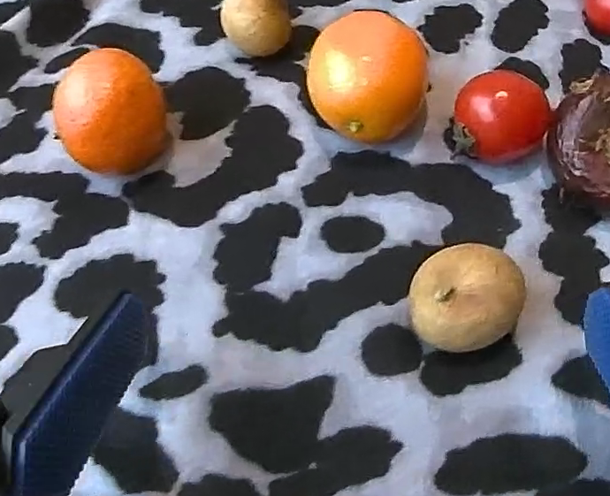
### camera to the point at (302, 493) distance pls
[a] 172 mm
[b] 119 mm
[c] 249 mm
b

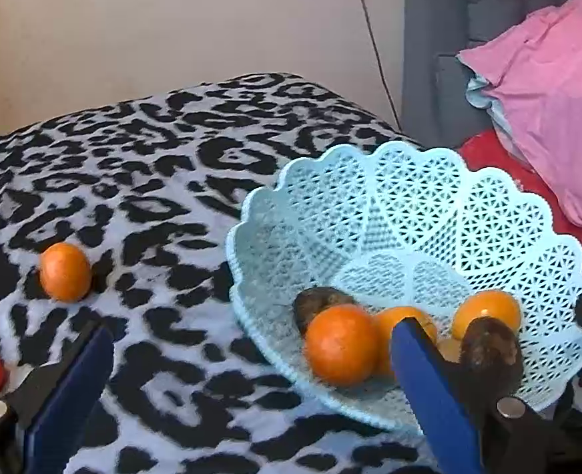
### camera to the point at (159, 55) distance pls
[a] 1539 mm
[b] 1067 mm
b

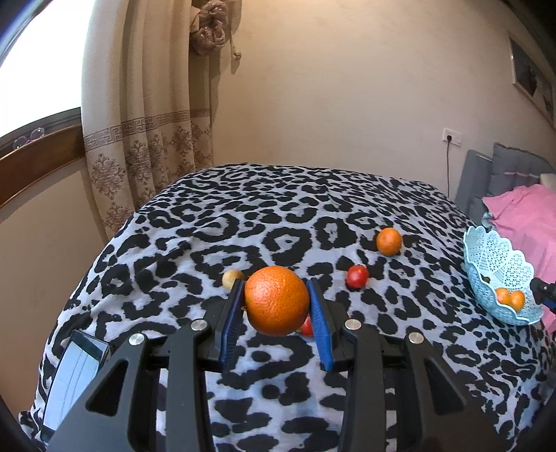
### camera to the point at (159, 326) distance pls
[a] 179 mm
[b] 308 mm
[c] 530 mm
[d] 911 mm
a

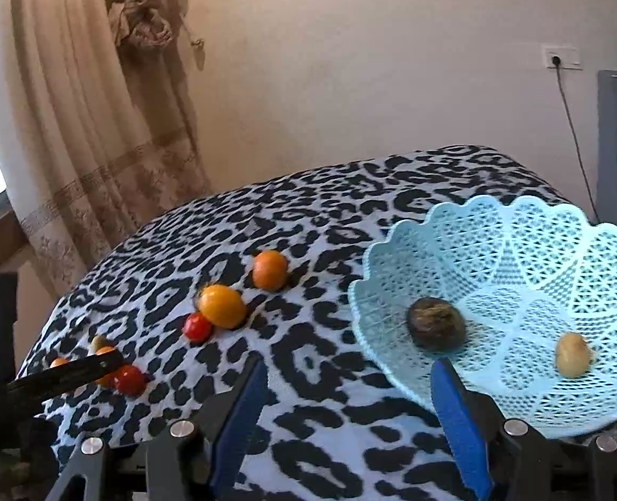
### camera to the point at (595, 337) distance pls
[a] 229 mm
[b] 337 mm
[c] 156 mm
c

